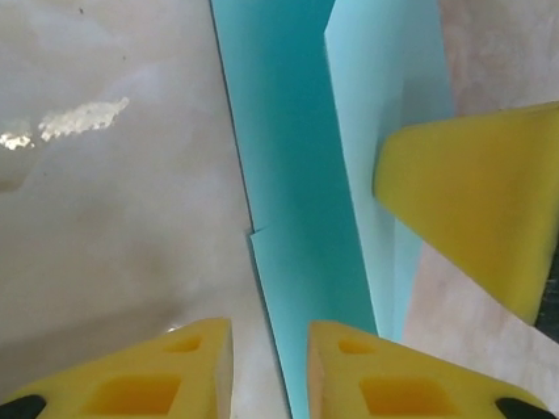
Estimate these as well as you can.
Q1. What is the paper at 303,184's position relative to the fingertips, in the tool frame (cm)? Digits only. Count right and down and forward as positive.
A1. 0.6, -2.0, 2.3

